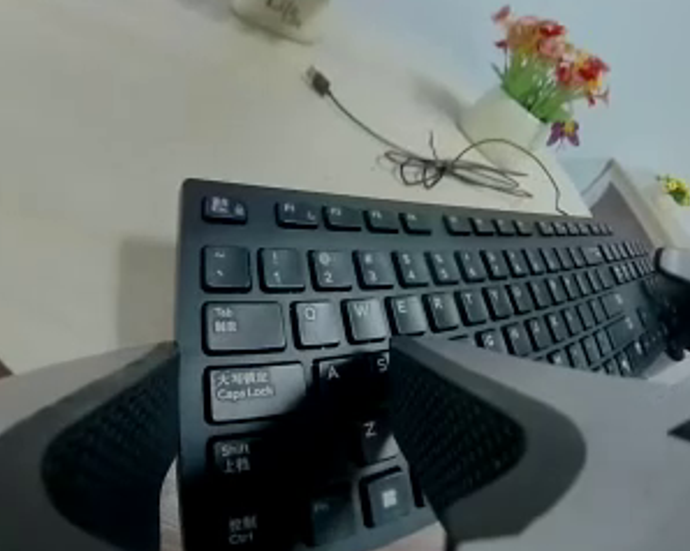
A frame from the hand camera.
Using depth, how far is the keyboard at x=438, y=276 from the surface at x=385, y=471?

Approximately 0.078 m.

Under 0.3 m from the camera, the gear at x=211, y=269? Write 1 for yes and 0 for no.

Not found.

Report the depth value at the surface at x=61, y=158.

Approximately 0.138 m.

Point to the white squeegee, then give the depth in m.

Not found.

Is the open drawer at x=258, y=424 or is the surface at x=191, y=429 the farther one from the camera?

Not in view.

